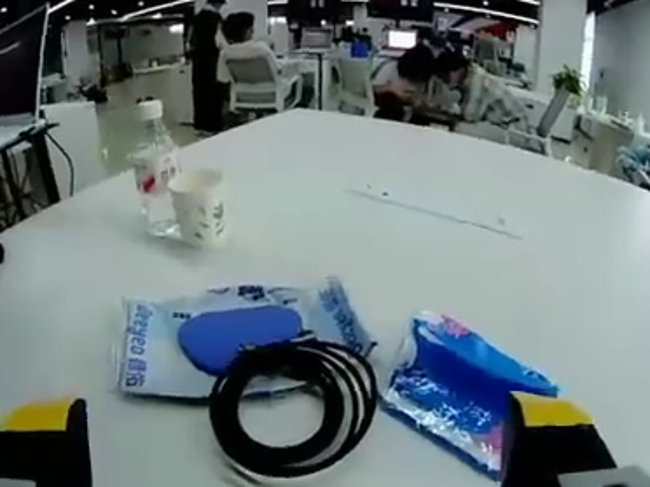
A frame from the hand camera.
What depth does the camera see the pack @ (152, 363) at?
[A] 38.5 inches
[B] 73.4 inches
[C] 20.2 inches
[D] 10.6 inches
D
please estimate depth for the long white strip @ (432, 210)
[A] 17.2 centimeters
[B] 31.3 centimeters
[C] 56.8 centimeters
C
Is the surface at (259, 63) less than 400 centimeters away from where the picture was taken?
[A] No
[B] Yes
B
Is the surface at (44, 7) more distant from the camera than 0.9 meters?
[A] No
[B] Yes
A
